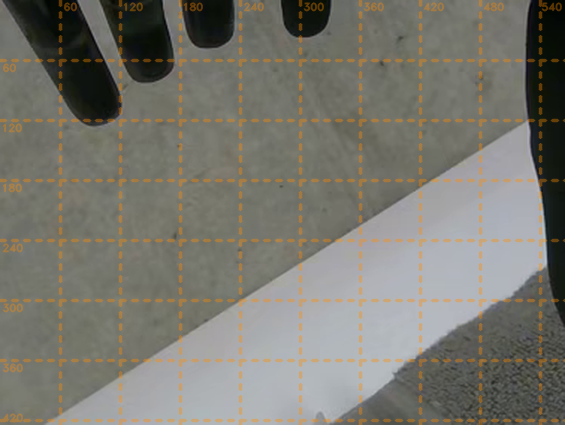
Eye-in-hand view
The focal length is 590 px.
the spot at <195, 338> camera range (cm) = 62.1
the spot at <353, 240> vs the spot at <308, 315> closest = spot at <308, 315>
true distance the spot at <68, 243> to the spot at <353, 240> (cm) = 30.3
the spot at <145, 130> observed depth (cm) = 63.6
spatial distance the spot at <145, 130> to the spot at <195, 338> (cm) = 22.6
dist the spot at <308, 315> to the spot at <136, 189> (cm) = 24.3
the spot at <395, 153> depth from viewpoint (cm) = 70.4
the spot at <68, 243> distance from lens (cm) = 62.1
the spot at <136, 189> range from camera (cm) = 63.6
